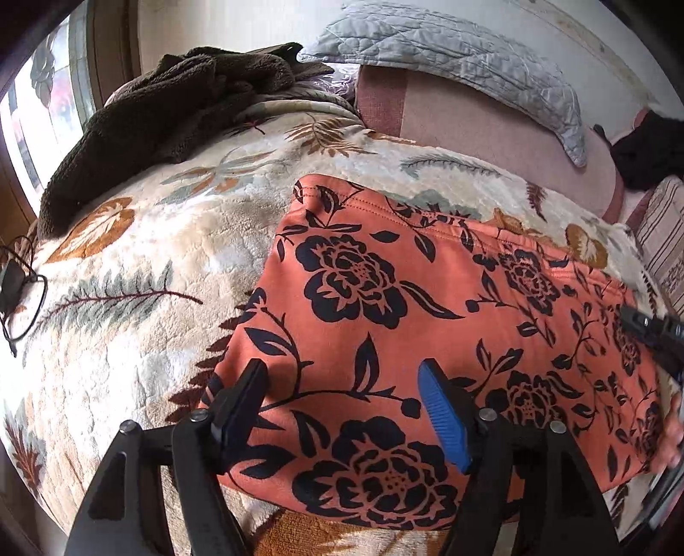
(1) What's the 3D distance the dark brown fleece at x=171, y=107 to the cream leaf-patterned blanket at x=141, y=300?
Solution: approx. 13.0 inches
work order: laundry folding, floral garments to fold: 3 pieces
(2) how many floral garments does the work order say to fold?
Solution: the work order says to fold 3 pieces.
(3) More than 4 inches between the camera and the cream leaf-patterned blanket at x=141, y=300? Yes or no?
Solution: yes
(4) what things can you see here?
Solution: floral cloth, leafy blanket, dark fuzzy fabric, grey quilted fabric, pink cushion, gripper jaws
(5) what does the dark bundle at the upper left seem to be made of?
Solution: soft, fuzzy fabric
(6) please estimate depth for the spot at pixel x=423, y=389
Solution: approx. 4.3 inches
(7) How far away from the viewer does the dark brown fleece at x=171, y=107 sit?
Solution: approx. 10.5 inches
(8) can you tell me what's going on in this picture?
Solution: an orange-red cloth with black flowers is spread out on a leaf-patterned blanket, with black gripper jaws in front of it and other fabrics piled behind.
